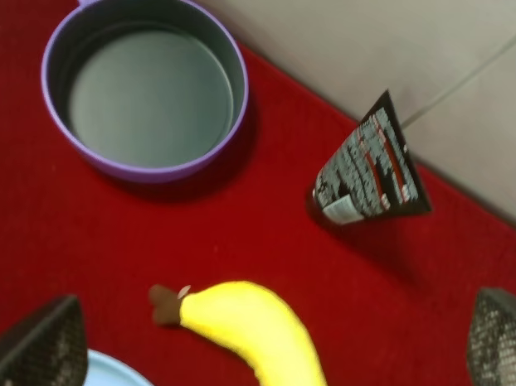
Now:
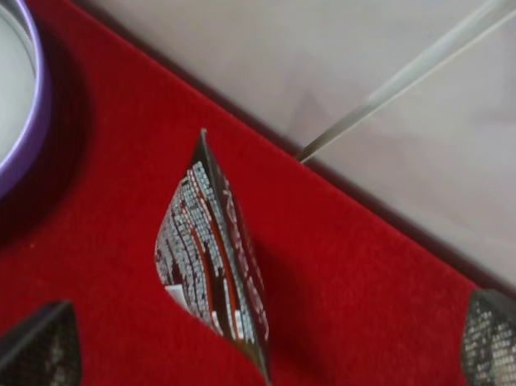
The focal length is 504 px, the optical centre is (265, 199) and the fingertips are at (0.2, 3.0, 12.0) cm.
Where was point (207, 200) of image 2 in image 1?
[384, 130]
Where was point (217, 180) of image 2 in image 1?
[393, 116]
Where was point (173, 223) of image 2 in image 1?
[348, 155]
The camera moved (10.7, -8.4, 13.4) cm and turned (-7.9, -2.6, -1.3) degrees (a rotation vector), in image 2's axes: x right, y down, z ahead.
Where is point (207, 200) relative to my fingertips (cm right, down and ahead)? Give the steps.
Same point in image 1: (384, 130)
Lens distortion: small
Without the rotation = (384, 130) rotated by (7.9, 2.6, 1.3) degrees = (415, 59)
Shift in x = 415 - 207 = 208 px
Pixels from centre = 415 - 265 = 150 px
Depth = (focal length × move right - pixels from centre × move ahead) / shift = (504 × 10.7 - 150 × 13.4) / 208 = (5392.8 - 2010) / 208 = 3382.8 / 208 = 16.3 cm
Right of the camera = (x - centre x) × depth / focal length = (207 - 265) × 16.3 / 504 = -1.9 cm
Down from the camera = (y - centre y) × depth / focal length = (200 - 199) × 16.3 / 504 = 0.0 cm
Offset = (right, down, depth) - fingertips = (-1.9, 0.0, 16.3) - (0.2, 3.0, 12.0) = (-2.1, -3.0, 4.3) cm
Is that point where the fingertips would close? no
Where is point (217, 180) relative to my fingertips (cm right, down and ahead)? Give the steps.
Same point in image 1: (393, 116)
Lens distortion: small
Without the rotation = (393, 116) rotated by (7.9, 2.6, 1.3) degrees = (425, 44)
Shift in x = 425 - 217 = 208 px
Pixels from centre = 425 - 265 = 160 px
Depth = (focal length × move right - pixels from centre × move ahead) / shift = (504 × 10.7 - 160 × 13.4) / 208 = (5392.8 - 2144) / 208 = 3248.8 / 208 = 15.6 cm
Right of the camera = (x - centre x) × depth / focal length = (217 - 265) × 15.6 / 504 = -1.5 cm
Down from the camera = (y - centre y) × depth / focal length = (180 - 199) × 15.6 / 504 = -0.6 cm
Offset = (right, down, depth) - fingertips = (-1.5, -0.6, 15.6) - (0.2, 3.0, 12.0) = (-1.7, -3.6, 3.6) cm
Is that point where the fingertips would close? no
